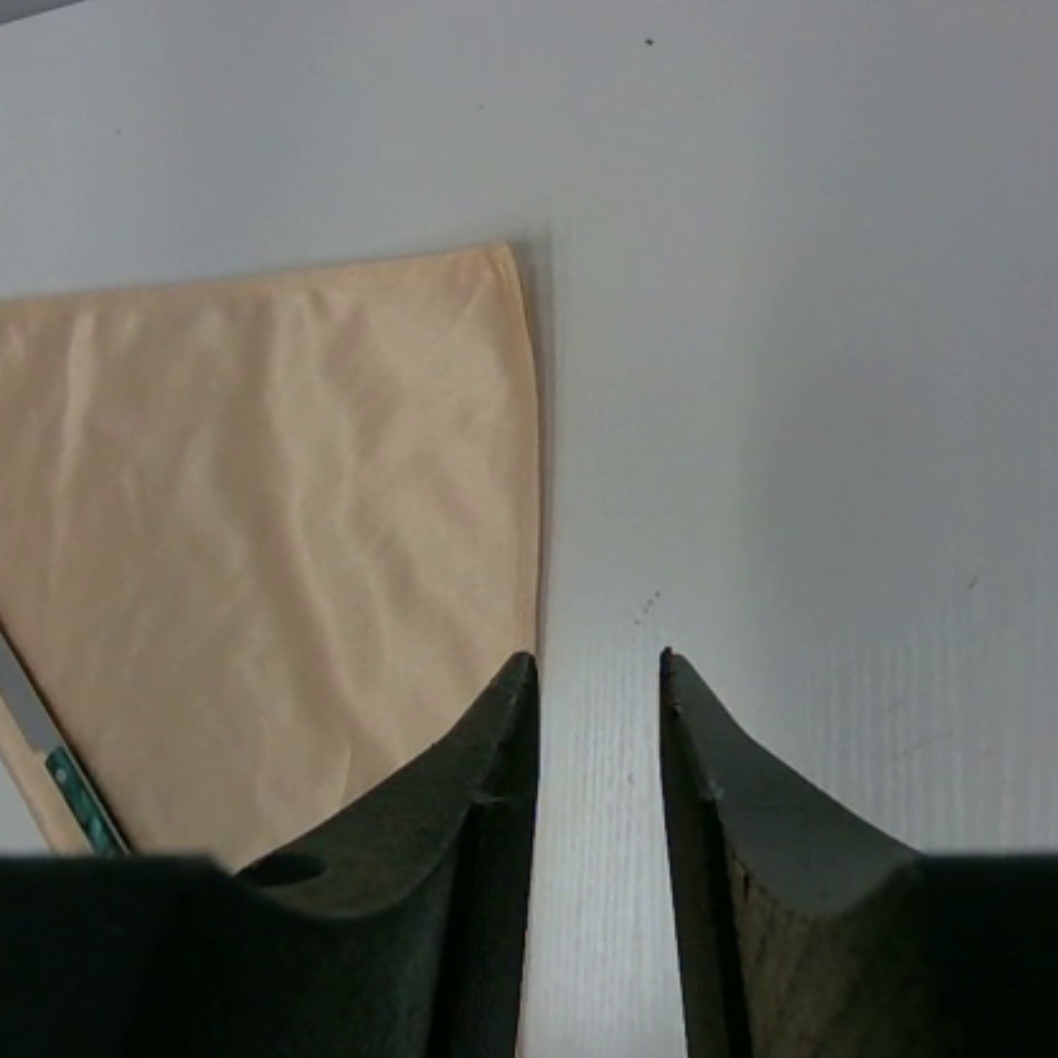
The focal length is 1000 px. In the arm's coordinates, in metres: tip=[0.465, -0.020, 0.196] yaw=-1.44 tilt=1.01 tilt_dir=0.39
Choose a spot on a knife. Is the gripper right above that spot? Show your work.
Knife: pixel (36, 726)
Spot straight below the gripper: (822, 638)
Offset right in the image: about -0.360 m
Offset up in the image: about -0.040 m
Image right, in the arm's axes = (cos(yaw), sin(yaw)) = (cos(-1.44), sin(-1.44)) = (0.130, -0.991)
Image up, in the arm's axes = (-sin(yaw), cos(yaw)) = (0.991, 0.130)
Move = offset right * image right + offset up * image up = -0.360 * (0.130, -0.991) + (-0.040) * (0.991, 0.130) = (-0.086, 0.352) m
Target = tip + move = (0.465, -0.020) + (-0.086, 0.352) = (0.379, 0.332) m
Length of the move = sqrt((-0.086)^2 + 0.352^2) = 0.362 m
Lined up (within 0.02 m)? 0.362 >= 0.02, so no
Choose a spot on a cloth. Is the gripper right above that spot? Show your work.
Cloth: pixel (239, 506)
Spot straight below the gripper: (822, 638)
Offset right in the image: about -0.241 m
Offset up in the image: about 0.056 m
Image right, in the arm's axes = (cos(yaw), sin(yaw)) = (cos(-1.44), sin(-1.44)) = (0.130, -0.991)
Image up, in the arm's axes = (-sin(yaw), cos(yaw)) = (0.991, 0.130)
Move = offset right * image right + offset up * image up = -0.241 * (0.130, -0.991) + 0.056 * (0.991, 0.130) = (0.024, 0.246) m
Target = tip + move = (0.465, -0.020) + (0.024, 0.246) = (0.489, 0.226) m
Length of the move = sqrt(0.024^2 + 0.246^2) = 0.247 m
Lined up (within 0.02 m)? 0.247 >= 0.02, so no
